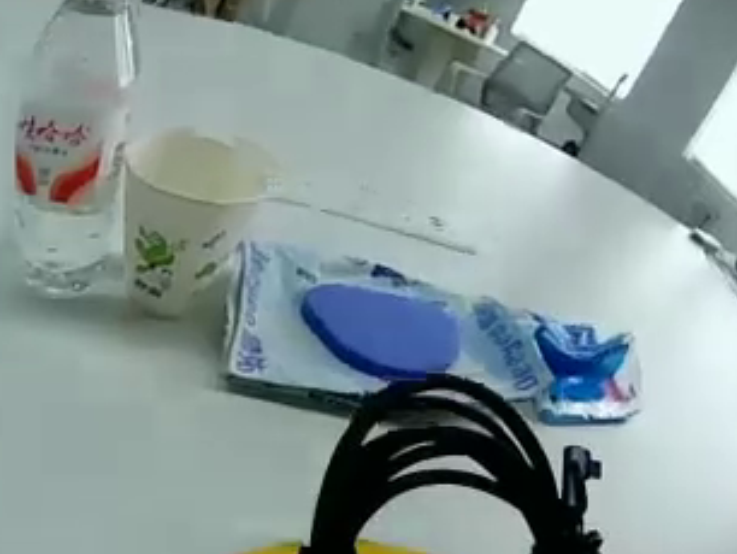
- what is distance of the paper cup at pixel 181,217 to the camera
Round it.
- Around 22 centimetres.
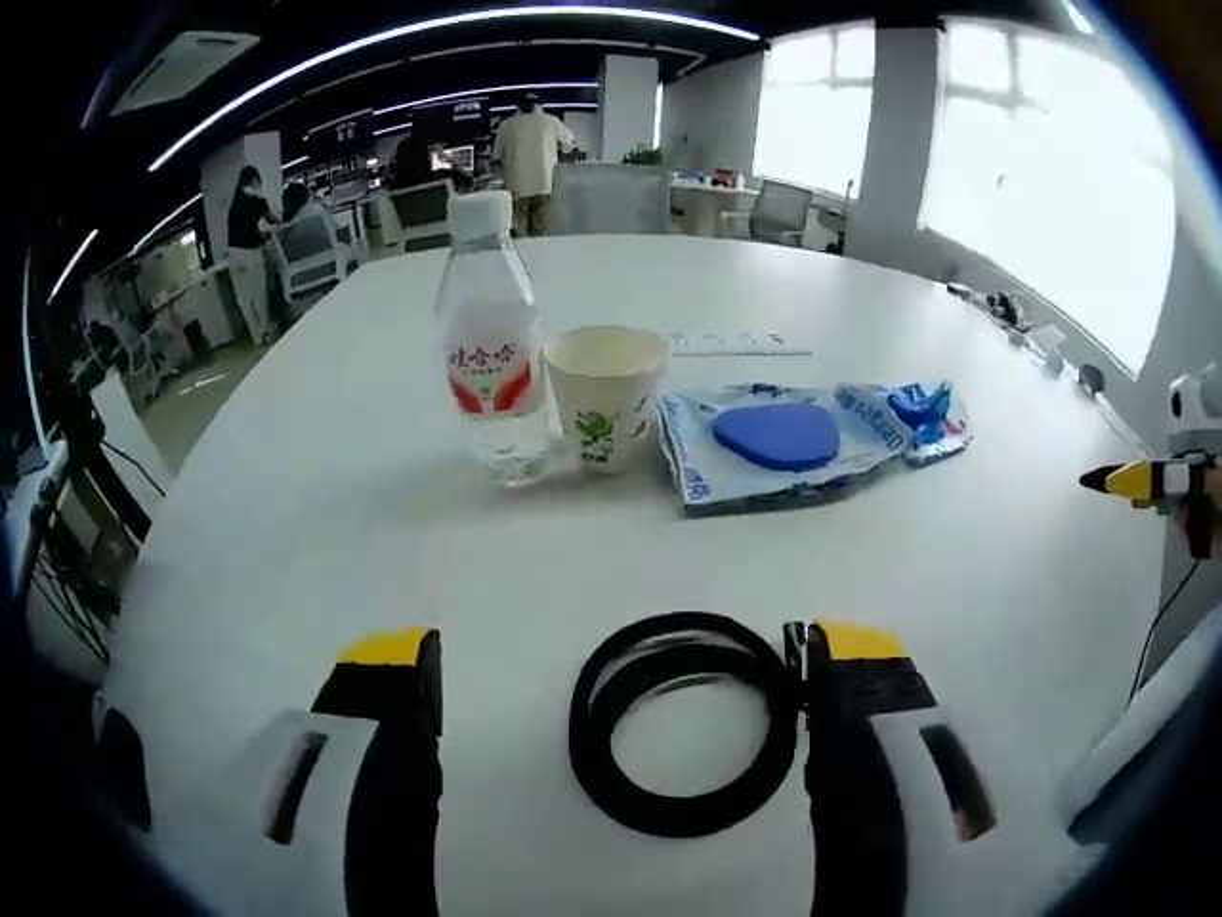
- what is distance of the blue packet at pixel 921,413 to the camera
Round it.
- Around 31 centimetres.
